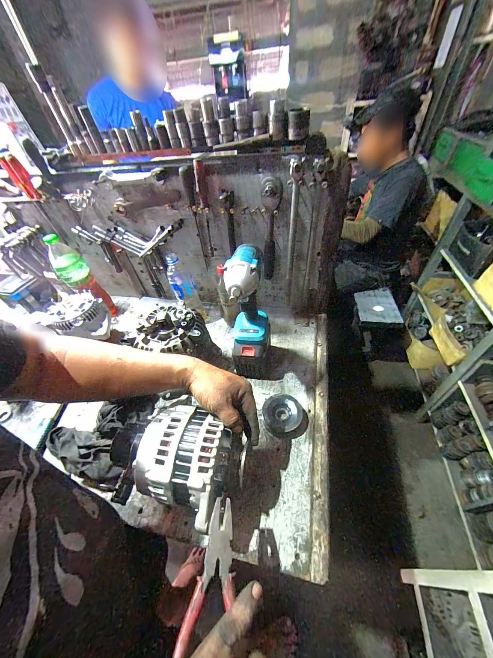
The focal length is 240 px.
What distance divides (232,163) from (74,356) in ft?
1.551

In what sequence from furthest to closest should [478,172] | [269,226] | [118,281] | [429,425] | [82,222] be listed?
[429,425]
[478,172]
[118,281]
[82,222]
[269,226]

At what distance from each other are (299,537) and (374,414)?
4.242 feet

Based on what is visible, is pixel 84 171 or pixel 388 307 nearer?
pixel 84 171

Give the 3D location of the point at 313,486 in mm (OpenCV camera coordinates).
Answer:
(116, 275, 421)

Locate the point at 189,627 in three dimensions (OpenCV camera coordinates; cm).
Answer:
(-5.5, 28.8, 23.3)

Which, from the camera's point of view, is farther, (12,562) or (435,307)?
(435,307)

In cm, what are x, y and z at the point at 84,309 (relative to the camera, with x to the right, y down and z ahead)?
(-42.2, -5.2, 62.9)

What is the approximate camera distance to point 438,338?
3.841 feet

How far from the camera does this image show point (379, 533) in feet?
3.653

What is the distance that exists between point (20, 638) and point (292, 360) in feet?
1.771

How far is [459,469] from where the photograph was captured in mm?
1040

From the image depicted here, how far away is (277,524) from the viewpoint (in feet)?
1.265

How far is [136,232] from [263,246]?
13.71 inches

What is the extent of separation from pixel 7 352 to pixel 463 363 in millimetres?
1418

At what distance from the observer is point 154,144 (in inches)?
19.63

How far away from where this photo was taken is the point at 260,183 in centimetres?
49.5

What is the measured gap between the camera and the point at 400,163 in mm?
1067

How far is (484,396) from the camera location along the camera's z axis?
0.927m

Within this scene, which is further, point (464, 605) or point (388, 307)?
point (388, 307)

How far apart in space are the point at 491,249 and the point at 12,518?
5.305 feet

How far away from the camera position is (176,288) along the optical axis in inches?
25.95

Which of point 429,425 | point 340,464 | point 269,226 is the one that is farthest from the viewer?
point 340,464
